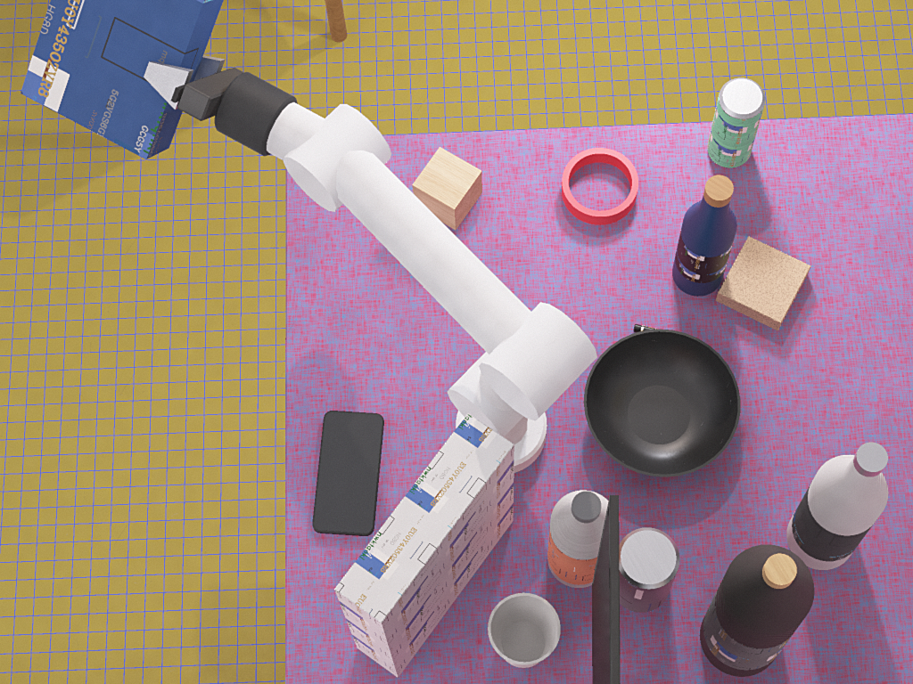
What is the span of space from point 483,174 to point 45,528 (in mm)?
1018

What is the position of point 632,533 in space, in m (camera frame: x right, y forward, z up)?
(0.185, 1.894, -0.202)

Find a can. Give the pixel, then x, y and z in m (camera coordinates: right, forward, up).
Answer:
(736,122), at (0.320, 2.065, 0.252)

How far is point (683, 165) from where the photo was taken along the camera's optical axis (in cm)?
218.0

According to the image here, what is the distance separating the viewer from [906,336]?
2094mm

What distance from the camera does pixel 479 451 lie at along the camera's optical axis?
1.76 metres

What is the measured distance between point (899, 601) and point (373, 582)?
24.79 inches

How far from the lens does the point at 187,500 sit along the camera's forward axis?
2.79m

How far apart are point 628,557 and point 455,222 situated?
1.576ft

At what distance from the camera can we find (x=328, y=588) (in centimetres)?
200.5

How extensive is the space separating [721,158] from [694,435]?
344mm

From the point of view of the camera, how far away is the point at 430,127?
3007 millimetres

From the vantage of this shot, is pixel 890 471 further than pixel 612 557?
Yes

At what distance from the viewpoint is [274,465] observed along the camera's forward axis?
2.80m

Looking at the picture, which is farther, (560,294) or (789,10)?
(789,10)

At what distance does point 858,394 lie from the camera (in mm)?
2071

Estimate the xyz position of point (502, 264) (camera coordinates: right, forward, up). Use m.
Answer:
(0.054, 2.139, 0.091)

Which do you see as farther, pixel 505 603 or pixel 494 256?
pixel 494 256
